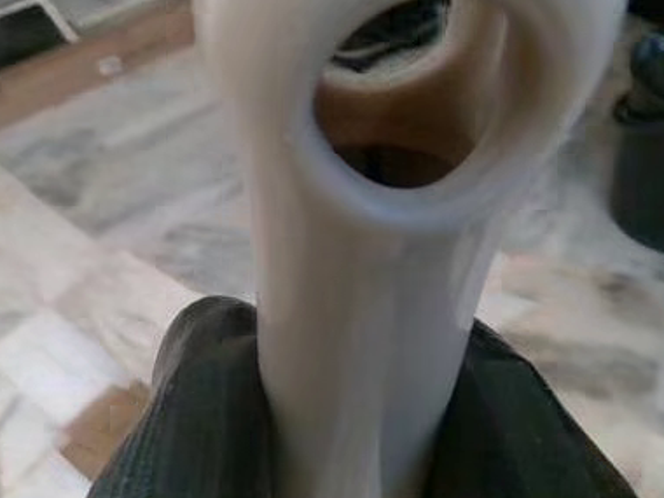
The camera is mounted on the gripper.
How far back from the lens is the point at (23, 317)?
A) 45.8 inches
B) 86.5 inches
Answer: A
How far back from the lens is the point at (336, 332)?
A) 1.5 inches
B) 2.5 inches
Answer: B
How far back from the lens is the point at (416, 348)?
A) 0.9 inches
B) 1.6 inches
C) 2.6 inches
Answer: C
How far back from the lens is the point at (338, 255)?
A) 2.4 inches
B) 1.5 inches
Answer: A
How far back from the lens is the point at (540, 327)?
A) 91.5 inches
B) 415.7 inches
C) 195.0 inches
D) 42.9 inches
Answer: D
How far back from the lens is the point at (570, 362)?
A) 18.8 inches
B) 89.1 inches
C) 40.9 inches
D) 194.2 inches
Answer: C
